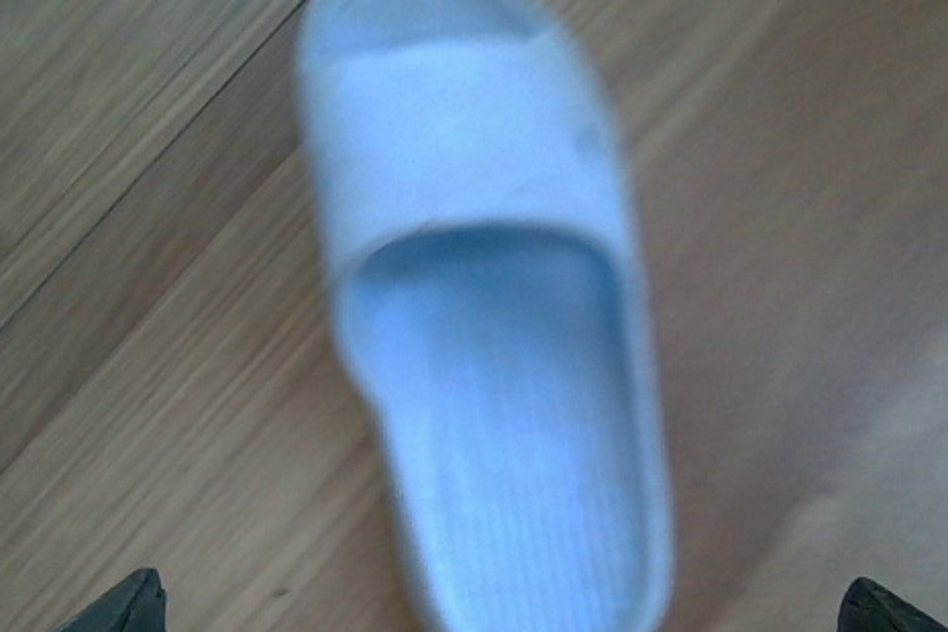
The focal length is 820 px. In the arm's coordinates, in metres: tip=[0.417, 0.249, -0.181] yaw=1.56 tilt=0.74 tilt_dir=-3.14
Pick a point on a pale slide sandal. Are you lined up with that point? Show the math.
Pale slide sandal: at (484, 264)
Where the gripper would land, going straight down: (465, 598)
Offset right in the picture ≈ 0.005 m
Offset up in the picture ≈ 0.103 m
Picture right, in the arm's axes = (cos(yaw), sin(yaw)) = (cos(1.56), sin(1.56)) = (0.011, 1.000)
Picture up, in the arm's axes = (-sin(yaw), cos(yaw)) = (-1.000, 0.011)
Move = offset right · picture right + offset up · picture up = 0.005 · (0.011, 1.000) + 0.103 · (-1.000, 0.011) = (-0.103, 0.006) m
New position = tip + move = (0.417, 0.249) + (-0.103, 0.006) = (0.314, 0.255) m
Distance to move = √((-0.103)² + 0.006²) = 0.103 m
Lined up (within 0.02 m)? 0.103 ≥ 0.02, so no
